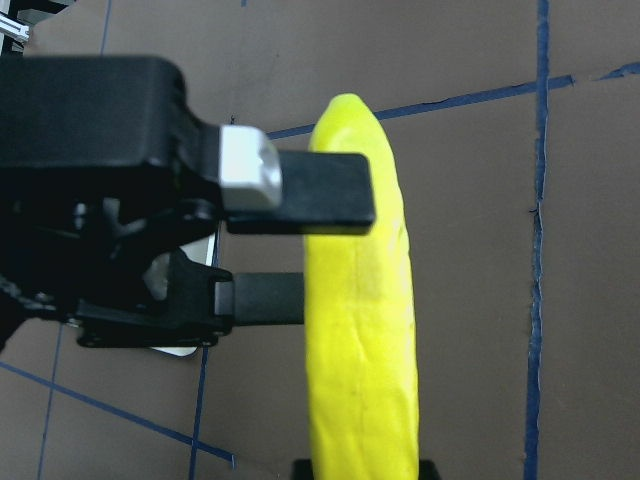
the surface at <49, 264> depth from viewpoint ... 14.0 centimeters
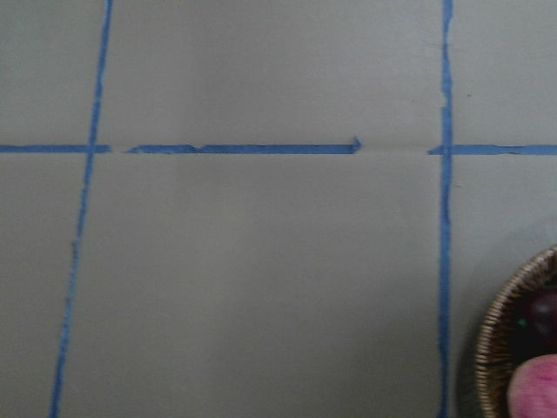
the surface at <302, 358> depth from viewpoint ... 40.1 centimeters
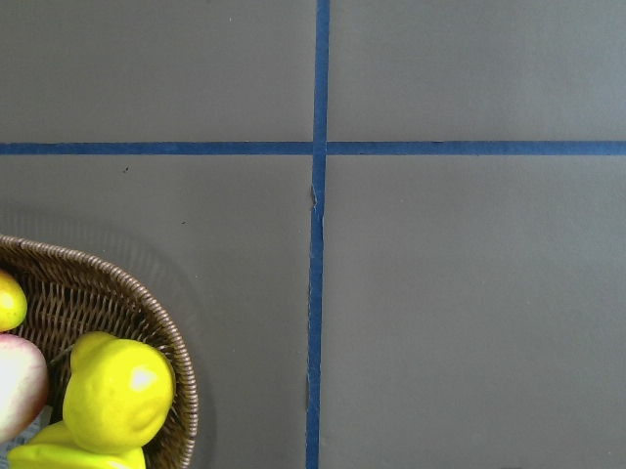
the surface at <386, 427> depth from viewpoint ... 34.9 centimeters
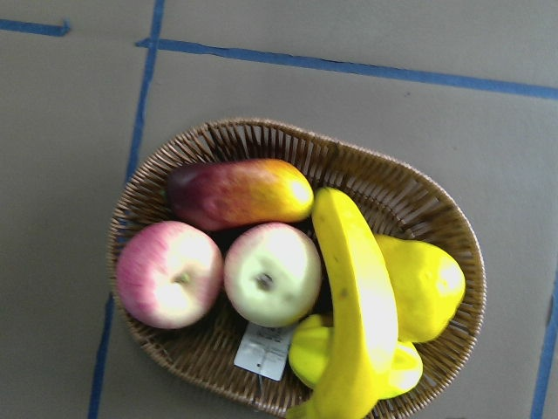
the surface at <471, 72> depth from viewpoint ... 35.9 centimeters
